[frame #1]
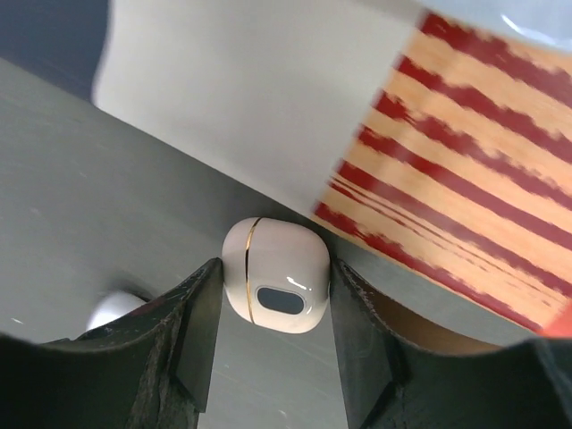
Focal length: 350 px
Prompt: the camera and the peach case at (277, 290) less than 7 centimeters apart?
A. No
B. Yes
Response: A

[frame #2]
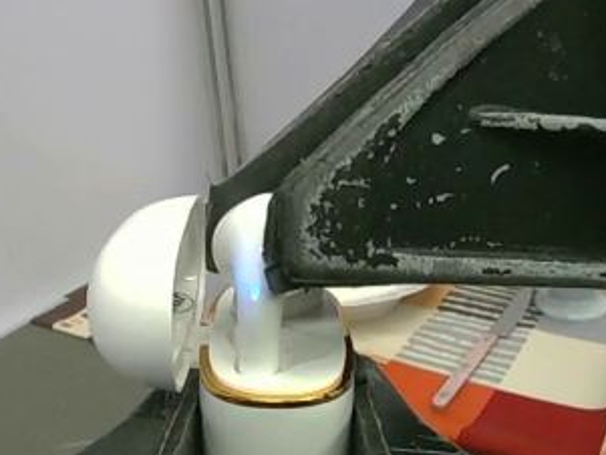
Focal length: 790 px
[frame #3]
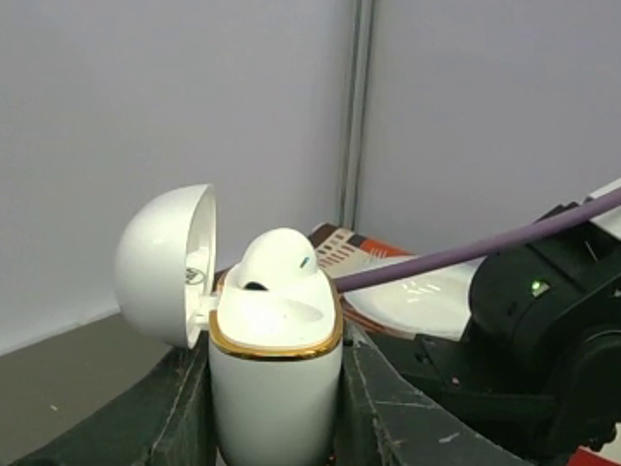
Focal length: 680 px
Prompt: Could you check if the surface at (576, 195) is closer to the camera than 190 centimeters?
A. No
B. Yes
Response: B

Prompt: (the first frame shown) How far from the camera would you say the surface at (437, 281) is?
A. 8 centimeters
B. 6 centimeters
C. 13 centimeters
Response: C

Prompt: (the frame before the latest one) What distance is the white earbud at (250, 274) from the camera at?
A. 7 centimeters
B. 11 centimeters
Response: B

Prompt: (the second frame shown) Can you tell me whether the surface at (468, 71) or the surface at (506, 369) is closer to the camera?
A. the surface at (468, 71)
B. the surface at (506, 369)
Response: A

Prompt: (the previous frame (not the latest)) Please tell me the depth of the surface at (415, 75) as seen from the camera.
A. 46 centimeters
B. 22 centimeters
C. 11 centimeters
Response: C

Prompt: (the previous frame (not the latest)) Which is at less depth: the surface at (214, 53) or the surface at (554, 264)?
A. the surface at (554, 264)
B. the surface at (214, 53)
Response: A

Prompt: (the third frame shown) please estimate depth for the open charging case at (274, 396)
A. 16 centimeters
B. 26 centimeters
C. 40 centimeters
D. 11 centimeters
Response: D

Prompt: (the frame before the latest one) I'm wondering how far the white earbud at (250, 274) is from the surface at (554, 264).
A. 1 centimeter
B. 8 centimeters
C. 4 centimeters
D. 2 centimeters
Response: C

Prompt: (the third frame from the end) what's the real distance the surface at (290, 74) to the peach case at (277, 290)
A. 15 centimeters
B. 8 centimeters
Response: B

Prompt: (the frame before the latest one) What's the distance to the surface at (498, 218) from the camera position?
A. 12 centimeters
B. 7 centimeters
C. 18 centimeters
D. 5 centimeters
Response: A

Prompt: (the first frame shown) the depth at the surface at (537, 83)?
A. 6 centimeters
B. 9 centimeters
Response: B

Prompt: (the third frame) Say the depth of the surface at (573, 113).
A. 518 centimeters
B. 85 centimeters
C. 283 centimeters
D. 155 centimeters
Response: B

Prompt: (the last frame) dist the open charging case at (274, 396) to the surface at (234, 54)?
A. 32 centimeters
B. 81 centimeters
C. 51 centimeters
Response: B

